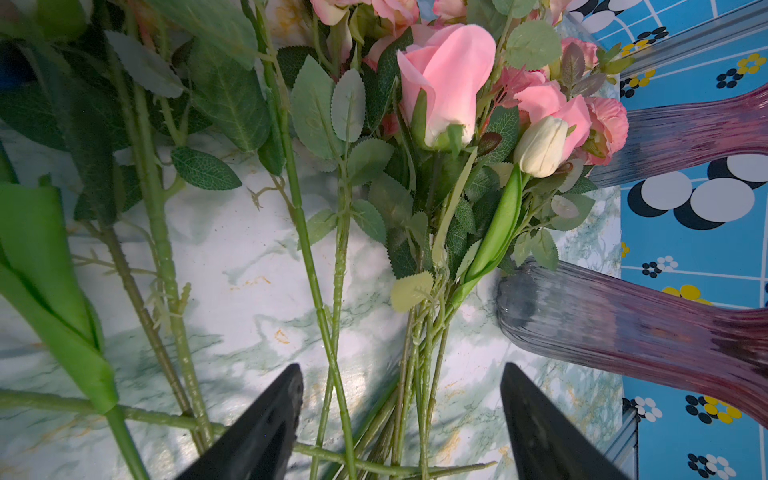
If the two objects were slid sideways until they lined up along the camera's line of sight, which would be blocked from view, the broad green leaf @ (201,169) or the ribbed pink vase @ (678,137)? Answer: The ribbed pink vase.
Were the wrist camera rolled upside down about its lens axis, would the broad green leaf @ (201,169) show up to the left or right of the ribbed pink vase @ (678,137)? Answer: Right.
After img = np.flipud(img), which side of the broad green leaf @ (201,169) is the ribbed pink vase @ (678,137) on, right or left? Answer: Right.
A rangefinder aimed at the ribbed pink vase @ (678,137) accidentally measured the broad green leaf @ (201,169) instead. Is the resulting reading for the ribbed pink vase @ (678,137) too low or too high? Answer: Too low.
